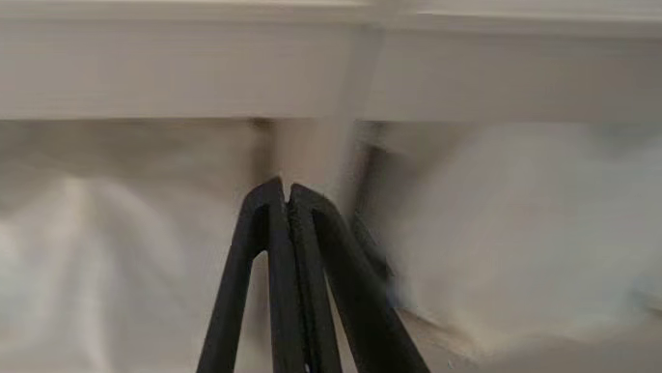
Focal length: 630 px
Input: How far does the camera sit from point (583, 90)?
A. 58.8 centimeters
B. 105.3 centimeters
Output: A
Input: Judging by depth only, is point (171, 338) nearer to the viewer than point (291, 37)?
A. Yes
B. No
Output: B
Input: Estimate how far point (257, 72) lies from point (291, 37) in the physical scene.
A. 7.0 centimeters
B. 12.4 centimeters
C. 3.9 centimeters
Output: C
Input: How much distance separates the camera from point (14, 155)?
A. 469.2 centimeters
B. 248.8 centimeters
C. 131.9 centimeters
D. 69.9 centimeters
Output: D
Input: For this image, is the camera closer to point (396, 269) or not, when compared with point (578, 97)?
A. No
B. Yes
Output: A
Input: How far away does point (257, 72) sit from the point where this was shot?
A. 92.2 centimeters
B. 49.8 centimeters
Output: B
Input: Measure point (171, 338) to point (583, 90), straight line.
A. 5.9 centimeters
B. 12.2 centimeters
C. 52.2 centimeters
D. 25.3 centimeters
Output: C
